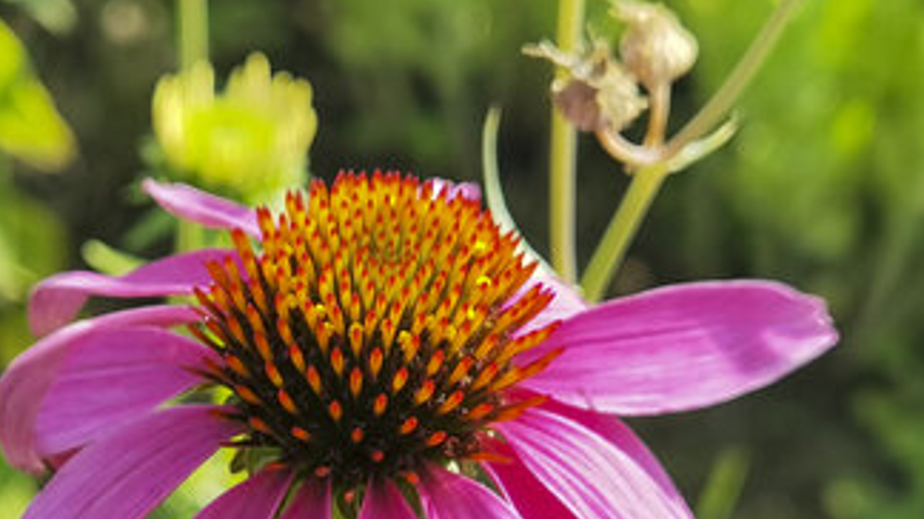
* **camera range to the flower disc floret:** 22.0 centimetres
* **the purple coneflower flower distance from lens:** 21.5 centimetres
* **the spot at pixel (266, 474) distance to camera:** 21.5 centimetres
* **true distance the purple coneflower flower located at (420, 471) to the spent flower bud located at (591, 89):** 4.0 centimetres
